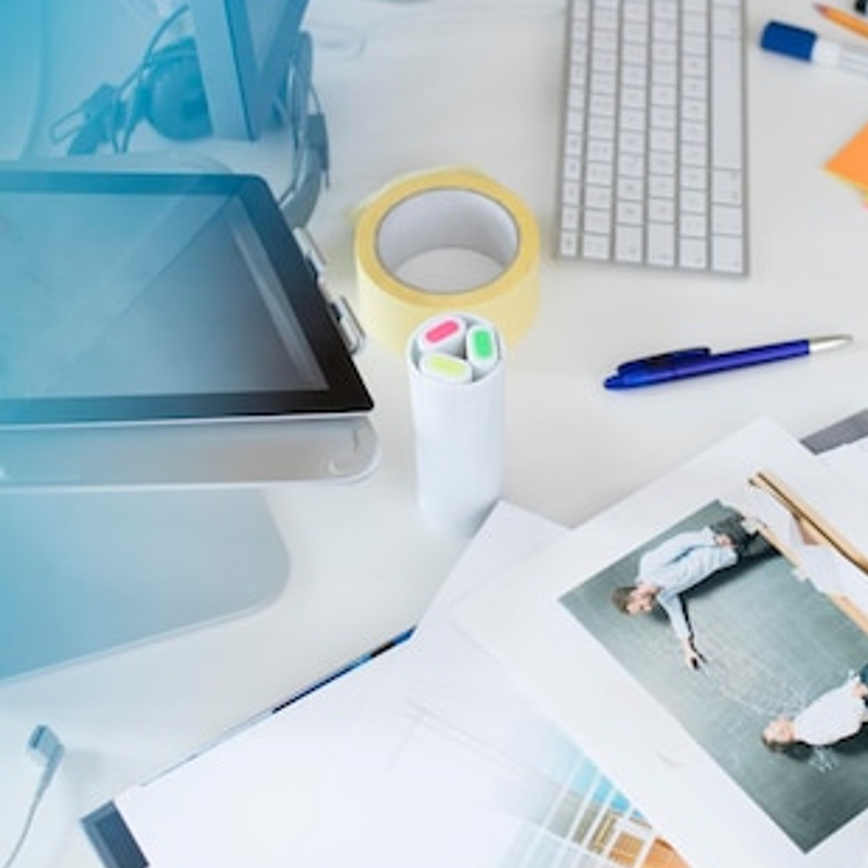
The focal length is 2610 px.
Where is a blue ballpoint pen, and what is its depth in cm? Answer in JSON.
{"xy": [709, 360], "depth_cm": 154.2}
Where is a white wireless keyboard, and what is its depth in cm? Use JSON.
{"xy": [658, 35], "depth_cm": 172.1}
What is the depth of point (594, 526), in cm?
146.3
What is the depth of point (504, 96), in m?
1.693
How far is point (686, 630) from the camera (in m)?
1.420
